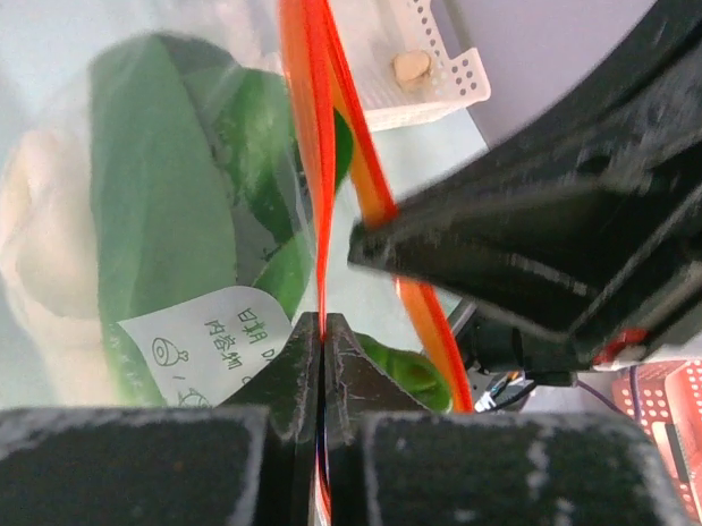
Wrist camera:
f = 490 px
distance from camera to point (429, 132)? No need to be exact. Say it as you would aloud.
Answer: twenty-five inches
Which is closest to the camera between point (654, 99) and point (208, 248)?
Answer: point (654, 99)
Please estimate how far point (692, 130) lies from point (264, 44). No need to be exact. Say it as you would aloud.
Answer: eighteen inches
Which one's further back, point (692, 130) or point (540, 184)?
Answer: point (540, 184)
